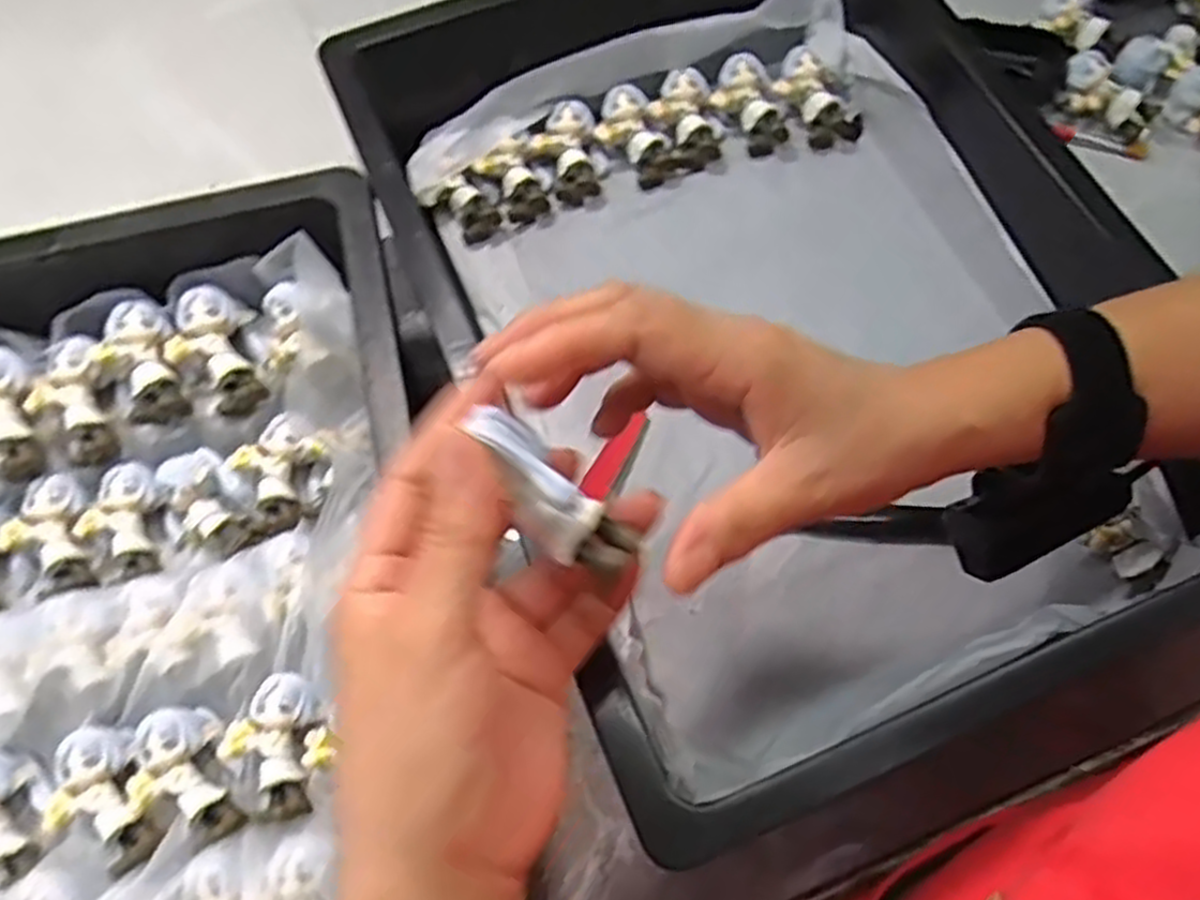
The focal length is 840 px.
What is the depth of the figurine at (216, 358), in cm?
42.1
